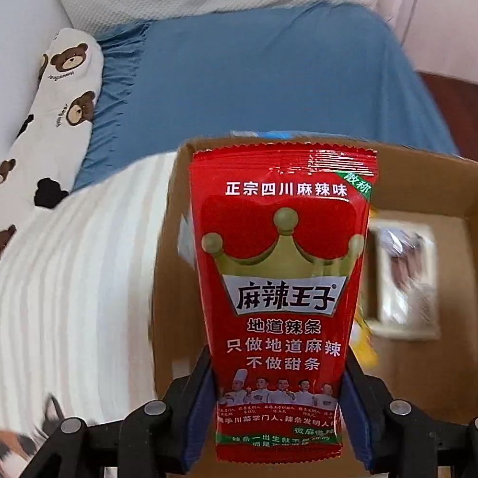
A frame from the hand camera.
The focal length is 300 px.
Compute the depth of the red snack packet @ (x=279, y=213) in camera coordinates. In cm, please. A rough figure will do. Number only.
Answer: 8
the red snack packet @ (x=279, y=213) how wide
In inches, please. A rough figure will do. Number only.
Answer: 2
